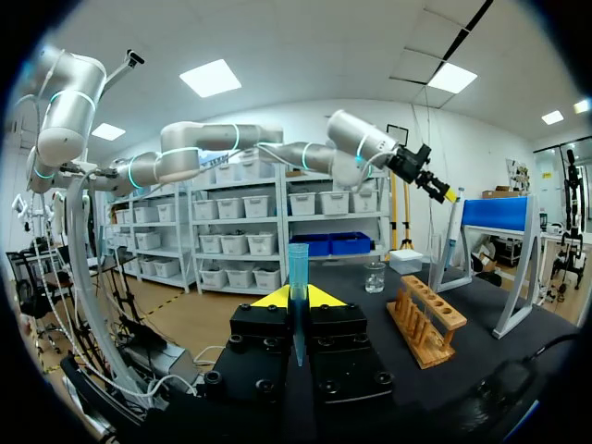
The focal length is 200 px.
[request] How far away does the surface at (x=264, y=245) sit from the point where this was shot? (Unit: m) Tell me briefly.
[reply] 2.07 meters, roughly.
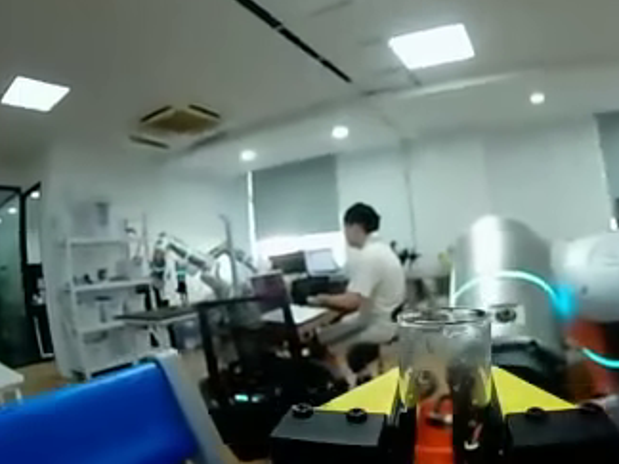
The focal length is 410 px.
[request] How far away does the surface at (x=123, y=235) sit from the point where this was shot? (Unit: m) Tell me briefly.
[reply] 4.61 meters, roughly.
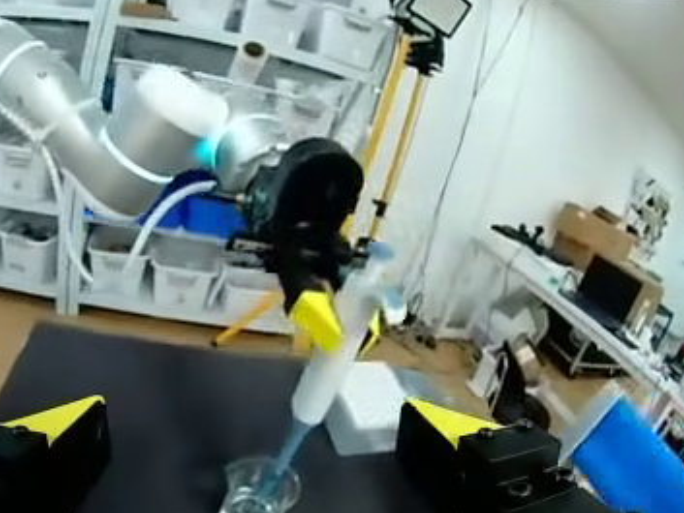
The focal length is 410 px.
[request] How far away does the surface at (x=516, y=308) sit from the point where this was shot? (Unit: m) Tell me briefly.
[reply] 3.02 meters, roughly.
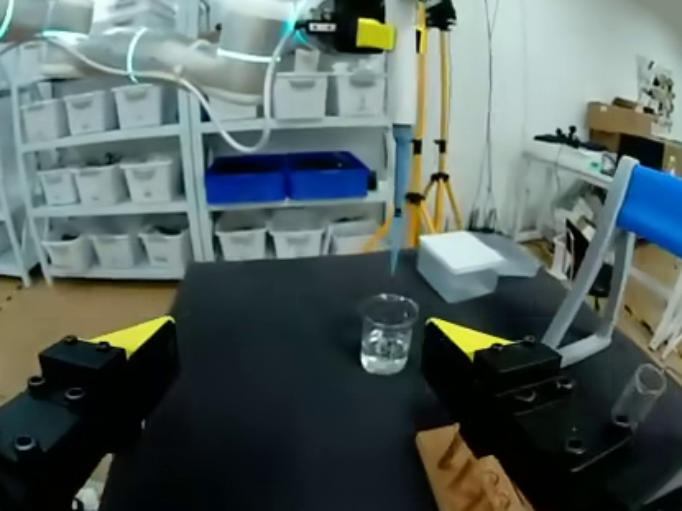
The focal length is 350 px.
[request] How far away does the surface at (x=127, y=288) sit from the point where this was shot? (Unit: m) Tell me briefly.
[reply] 1.86 meters, roughly.
